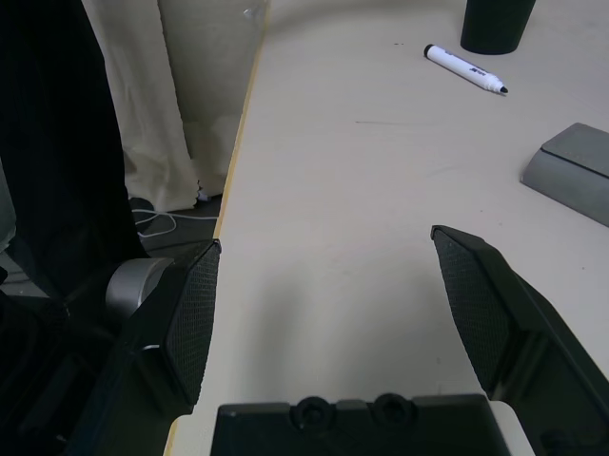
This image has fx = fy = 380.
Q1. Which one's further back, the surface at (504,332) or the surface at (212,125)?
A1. the surface at (212,125)

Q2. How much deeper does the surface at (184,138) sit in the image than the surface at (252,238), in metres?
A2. 0.982 m

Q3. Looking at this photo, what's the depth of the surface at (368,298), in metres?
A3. 0.196 m

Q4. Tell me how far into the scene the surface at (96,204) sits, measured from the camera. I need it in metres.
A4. 0.694 m

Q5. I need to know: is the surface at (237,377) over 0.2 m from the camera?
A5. no

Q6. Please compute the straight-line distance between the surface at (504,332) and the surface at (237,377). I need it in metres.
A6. 0.121 m

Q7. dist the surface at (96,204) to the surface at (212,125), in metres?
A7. 0.583 m

